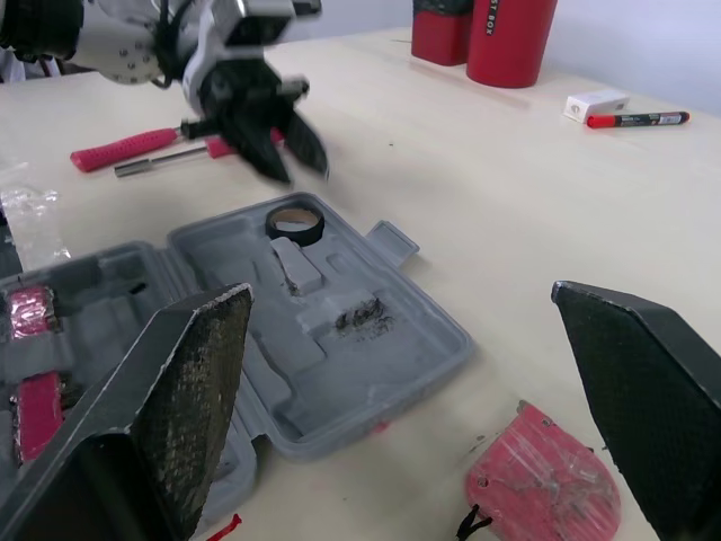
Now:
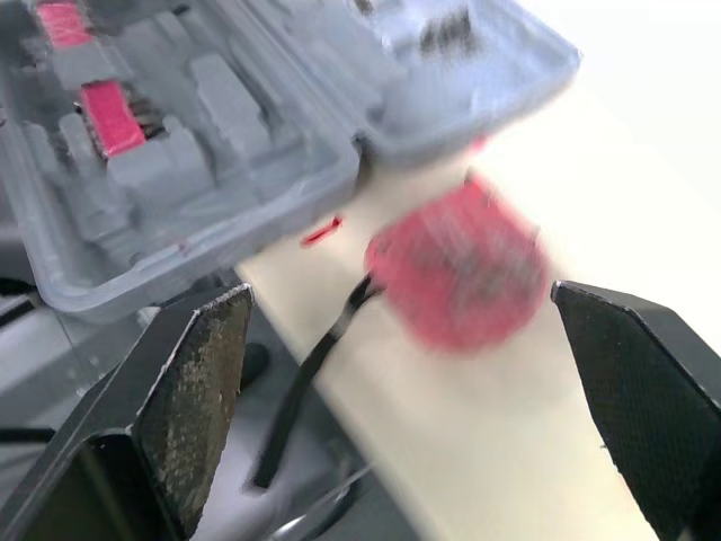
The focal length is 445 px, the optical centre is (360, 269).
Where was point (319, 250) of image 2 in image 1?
out of view
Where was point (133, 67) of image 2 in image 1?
[76, 353]
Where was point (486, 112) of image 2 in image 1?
[379, 410]
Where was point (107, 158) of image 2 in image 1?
[21, 462]
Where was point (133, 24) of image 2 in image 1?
[92, 304]
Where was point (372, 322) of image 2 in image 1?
out of view
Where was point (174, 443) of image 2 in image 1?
on the gripper
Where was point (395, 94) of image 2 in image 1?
[306, 383]
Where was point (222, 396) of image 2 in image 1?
on the gripper
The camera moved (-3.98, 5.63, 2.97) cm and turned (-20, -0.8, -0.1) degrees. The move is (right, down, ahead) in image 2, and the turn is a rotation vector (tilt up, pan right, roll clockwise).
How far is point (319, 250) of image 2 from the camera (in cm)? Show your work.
Same point in image 1: out of view, so can't triangulate
Estimated depth ≈ 16.9 cm
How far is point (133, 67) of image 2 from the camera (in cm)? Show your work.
Same point in image 1: (76, 353)
Lens distortion: small
With the camera's turn undone = (76, 353) rotated by (20, 0.8, 0.1) degrees = (86, 196)
Shift in y = 196 − 67 = 129 px
Pixels from centre = 196 − 269 = -73 px
Depth = (focal length × move down − pixels from centre × move ahead) / shift = (445 × 5.63 − (-73) × 2.97) / 129 = (2505.35 − (-216.81)) / 129 = 2722.16 / 129 = 21.1 cm
